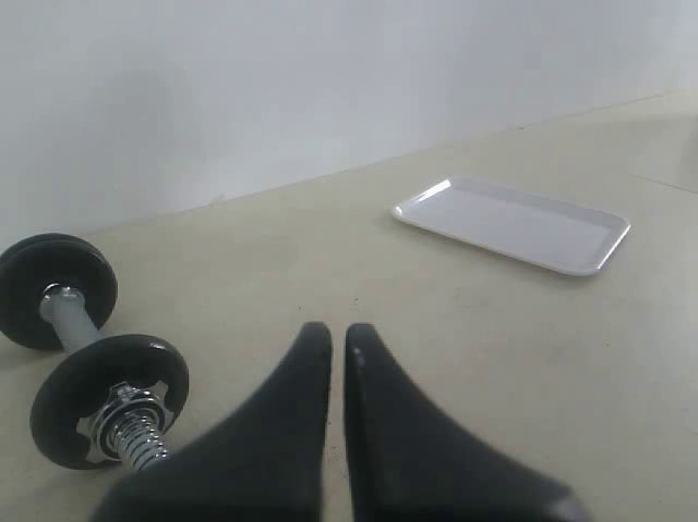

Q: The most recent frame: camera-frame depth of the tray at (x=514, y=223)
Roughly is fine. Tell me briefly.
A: The depth of the tray at (x=514, y=223) is 61 cm.
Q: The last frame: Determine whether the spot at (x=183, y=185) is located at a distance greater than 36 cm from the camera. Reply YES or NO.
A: YES
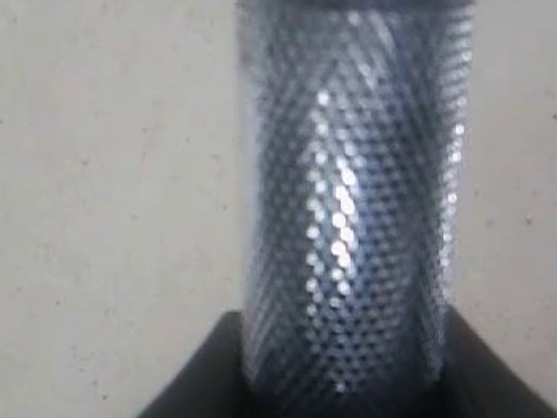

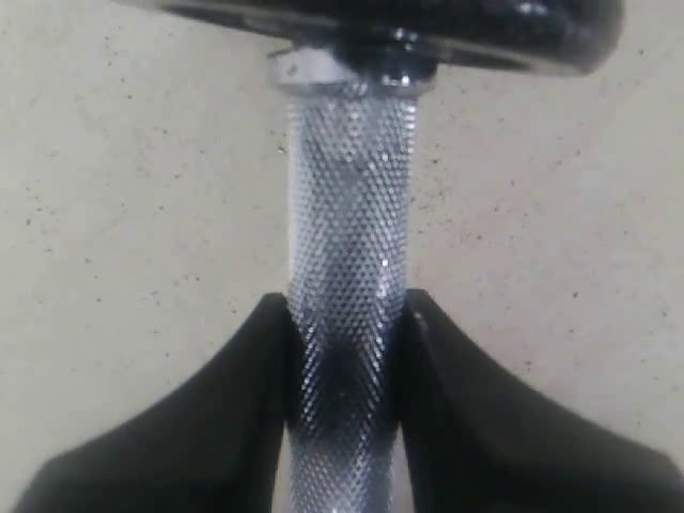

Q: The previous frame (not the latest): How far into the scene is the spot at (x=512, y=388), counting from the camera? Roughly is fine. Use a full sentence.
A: The camera sees the spot at (x=512, y=388) at a depth of 9 cm.
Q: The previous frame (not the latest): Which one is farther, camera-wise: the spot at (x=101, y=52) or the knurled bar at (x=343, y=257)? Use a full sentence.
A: Of the two, the spot at (x=101, y=52) and the knurled bar at (x=343, y=257), the farther is the spot at (x=101, y=52).
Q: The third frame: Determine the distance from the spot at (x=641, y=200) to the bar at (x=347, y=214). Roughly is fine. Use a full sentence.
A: The spot at (x=641, y=200) and the bar at (x=347, y=214) are 9 cm apart.
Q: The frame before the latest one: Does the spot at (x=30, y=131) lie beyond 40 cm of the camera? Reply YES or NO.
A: NO
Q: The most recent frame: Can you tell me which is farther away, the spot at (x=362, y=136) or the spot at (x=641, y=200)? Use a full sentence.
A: Ranking the spot at (x=362, y=136) and the spot at (x=641, y=200) by depth, the farther comes out as the spot at (x=641, y=200).
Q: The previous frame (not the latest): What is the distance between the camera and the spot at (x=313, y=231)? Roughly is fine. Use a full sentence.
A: The distance between the lens and the spot at (x=313, y=231) is 8 cm.
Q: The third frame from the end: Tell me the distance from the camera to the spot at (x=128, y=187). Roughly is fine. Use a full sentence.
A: The spot at (x=128, y=187) lies at roughly 55 cm from the camera.
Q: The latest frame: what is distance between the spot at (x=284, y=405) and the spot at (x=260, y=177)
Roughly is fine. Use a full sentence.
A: Taking depth into account, the spot at (x=284, y=405) and the spot at (x=260, y=177) are 6 cm apart.
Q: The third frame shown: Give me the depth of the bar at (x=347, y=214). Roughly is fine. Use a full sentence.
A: Along the camera's viewing axis, the bar at (x=347, y=214) is 10 cm out.
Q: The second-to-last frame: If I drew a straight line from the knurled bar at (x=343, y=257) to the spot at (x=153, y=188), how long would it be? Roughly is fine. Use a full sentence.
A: The estimated distance from the spot at (x=153, y=188) to the knurled bar at (x=343, y=257) is 14 cm.
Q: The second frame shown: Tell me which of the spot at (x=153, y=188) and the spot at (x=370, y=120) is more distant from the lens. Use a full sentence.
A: Of the spot at (x=153, y=188) and the spot at (x=370, y=120), the camera is farther from the spot at (x=153, y=188).
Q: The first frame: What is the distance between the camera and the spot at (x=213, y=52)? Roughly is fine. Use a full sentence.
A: In camera coordinates, the spot at (x=213, y=52) has a depth of 56 cm.
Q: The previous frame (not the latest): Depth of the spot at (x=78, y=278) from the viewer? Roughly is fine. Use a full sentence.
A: The camera sees the spot at (x=78, y=278) at a depth of 23 cm.
